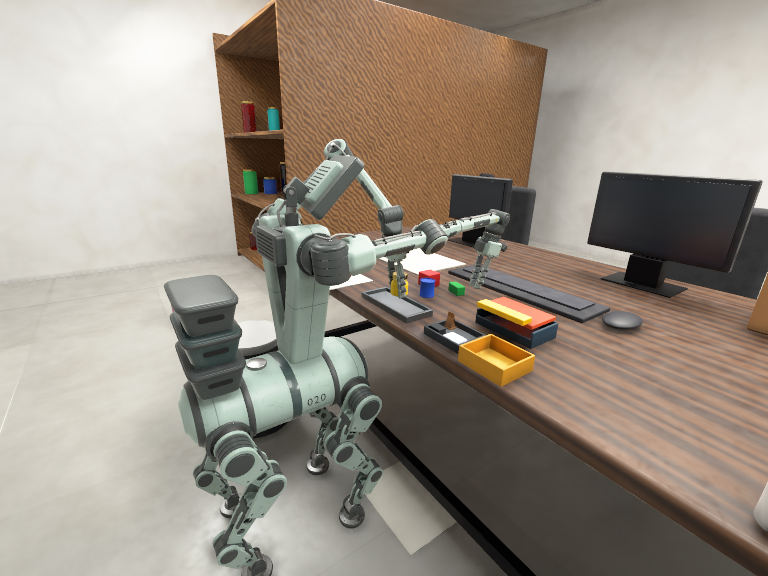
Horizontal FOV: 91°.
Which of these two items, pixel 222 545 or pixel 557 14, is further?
pixel 557 14

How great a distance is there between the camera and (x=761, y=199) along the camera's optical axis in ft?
12.063

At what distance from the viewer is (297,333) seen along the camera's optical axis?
106.9 centimetres

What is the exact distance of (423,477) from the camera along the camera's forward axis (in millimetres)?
1336

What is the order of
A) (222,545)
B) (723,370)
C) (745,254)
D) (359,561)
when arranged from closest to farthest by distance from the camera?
(723,370) → (222,545) → (359,561) → (745,254)

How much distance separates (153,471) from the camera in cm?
154.5

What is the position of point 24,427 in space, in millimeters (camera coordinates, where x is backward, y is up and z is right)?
(-1768, -655, -1689)

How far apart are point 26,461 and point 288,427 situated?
106.8 cm

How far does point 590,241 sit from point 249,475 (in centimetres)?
160.4

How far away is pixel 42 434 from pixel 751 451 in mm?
2495

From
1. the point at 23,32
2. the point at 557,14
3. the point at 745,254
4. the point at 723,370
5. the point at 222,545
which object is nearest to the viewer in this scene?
the point at 723,370

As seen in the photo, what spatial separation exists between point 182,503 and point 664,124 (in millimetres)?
5457

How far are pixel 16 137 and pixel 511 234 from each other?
4.272 metres

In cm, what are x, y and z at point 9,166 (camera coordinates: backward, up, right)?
(-332.8, 107.5, -331.2)

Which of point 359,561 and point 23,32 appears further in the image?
point 23,32

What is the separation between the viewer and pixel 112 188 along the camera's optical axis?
3.790m

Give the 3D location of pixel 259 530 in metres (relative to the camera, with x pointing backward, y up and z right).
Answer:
(-1.317, -0.849, -0.436)

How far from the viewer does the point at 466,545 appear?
1.282 meters

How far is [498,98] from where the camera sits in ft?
12.917

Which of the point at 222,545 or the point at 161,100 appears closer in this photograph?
the point at 222,545

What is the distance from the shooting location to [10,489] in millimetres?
1450

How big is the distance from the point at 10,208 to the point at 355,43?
3.410m

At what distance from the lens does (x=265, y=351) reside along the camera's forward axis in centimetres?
165.1
